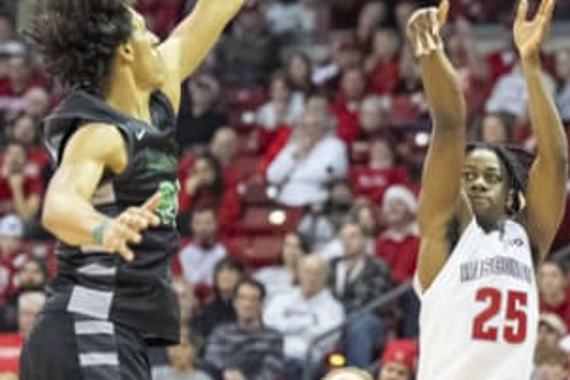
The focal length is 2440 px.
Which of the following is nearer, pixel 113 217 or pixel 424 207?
pixel 113 217

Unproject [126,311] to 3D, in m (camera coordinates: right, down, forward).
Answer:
(-0.40, 0.31, 6.25)

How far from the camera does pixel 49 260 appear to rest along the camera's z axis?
1701 cm

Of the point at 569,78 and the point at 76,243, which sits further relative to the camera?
the point at 569,78

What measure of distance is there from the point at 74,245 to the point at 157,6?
15933 millimetres

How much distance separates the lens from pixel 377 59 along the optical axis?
62.8 ft

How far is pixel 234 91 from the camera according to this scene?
66.1ft

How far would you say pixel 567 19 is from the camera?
2055cm

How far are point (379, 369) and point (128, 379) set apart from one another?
816 cm

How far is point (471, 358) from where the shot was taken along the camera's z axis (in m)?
7.62

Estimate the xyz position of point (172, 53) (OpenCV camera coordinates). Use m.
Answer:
(-0.31, -0.37, 6.67)

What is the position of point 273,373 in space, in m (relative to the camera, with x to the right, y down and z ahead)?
(-0.07, 1.09, 14.55)

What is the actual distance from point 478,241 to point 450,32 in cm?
1189

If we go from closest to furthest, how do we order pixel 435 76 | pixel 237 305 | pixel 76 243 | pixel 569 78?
pixel 76 243, pixel 435 76, pixel 237 305, pixel 569 78

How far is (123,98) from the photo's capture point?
638 cm

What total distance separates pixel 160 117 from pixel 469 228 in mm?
1586

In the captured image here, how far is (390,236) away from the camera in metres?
16.1

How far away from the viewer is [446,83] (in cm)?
747

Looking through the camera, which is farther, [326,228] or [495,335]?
[326,228]

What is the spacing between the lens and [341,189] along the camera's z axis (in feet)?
55.9

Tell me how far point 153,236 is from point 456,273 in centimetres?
166

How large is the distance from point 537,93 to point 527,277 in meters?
0.58

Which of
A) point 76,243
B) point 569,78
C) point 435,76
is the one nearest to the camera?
point 76,243
